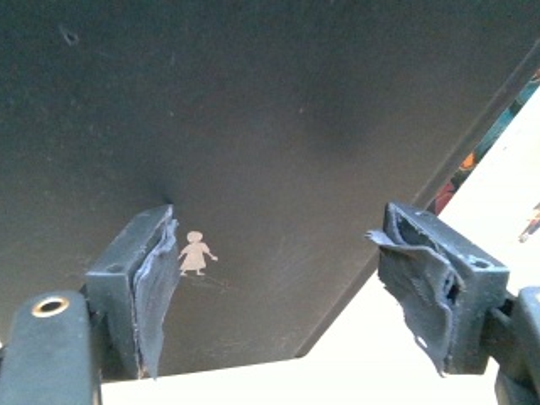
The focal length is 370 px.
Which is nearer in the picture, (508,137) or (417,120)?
(417,120)

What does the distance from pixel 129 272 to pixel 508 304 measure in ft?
0.237

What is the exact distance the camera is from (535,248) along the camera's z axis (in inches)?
10.51

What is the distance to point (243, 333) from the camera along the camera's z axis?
7.20 inches

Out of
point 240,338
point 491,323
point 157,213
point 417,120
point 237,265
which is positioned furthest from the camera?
point 240,338

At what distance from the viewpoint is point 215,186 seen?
0.123 metres

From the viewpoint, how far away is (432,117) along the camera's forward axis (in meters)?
0.128

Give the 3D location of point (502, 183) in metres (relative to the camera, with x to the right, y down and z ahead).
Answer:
(0.124, -0.010, 0.202)

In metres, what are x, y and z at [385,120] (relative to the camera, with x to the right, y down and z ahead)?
(0.038, -0.027, 0.124)

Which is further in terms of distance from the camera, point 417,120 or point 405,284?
point 417,120

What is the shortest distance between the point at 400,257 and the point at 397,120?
55mm

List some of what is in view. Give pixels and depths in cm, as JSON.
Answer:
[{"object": "black cover", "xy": [230, 108], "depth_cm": 10.7}]

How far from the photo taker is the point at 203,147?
0.369ft

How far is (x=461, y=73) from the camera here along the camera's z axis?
12.0cm

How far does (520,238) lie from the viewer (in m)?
0.252

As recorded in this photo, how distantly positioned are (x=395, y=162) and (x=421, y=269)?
0.063 metres

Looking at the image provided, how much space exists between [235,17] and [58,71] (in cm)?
4.6

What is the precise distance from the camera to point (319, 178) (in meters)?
0.132
